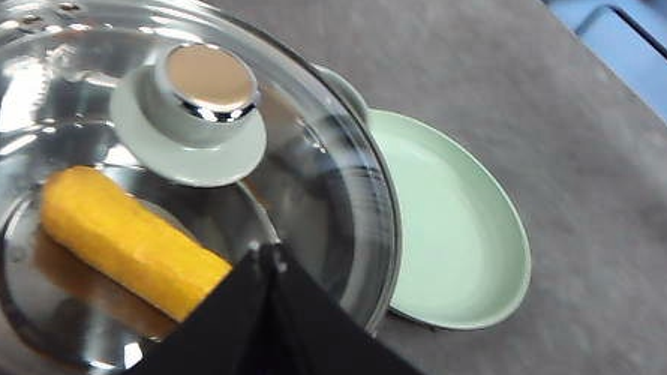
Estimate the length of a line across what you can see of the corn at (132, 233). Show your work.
True size ≈ 4.1 cm
Endpoints: (105, 275), (150, 207)
Apparent size = √((150 - 105)² + (275 - 207)²) = 82 px
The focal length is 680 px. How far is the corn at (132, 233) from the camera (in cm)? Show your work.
Distance from the camera = focal length · true size / apparent size = 680 · 4.1 / 82 = 34.0 cm
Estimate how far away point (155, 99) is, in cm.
27.7
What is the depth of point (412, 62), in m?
0.713
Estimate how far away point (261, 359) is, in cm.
11.1
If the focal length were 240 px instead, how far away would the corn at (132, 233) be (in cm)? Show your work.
Distance from the camera = focal length · true size / apparent size = 240 · 4.1 / 82 = 12.0 cm
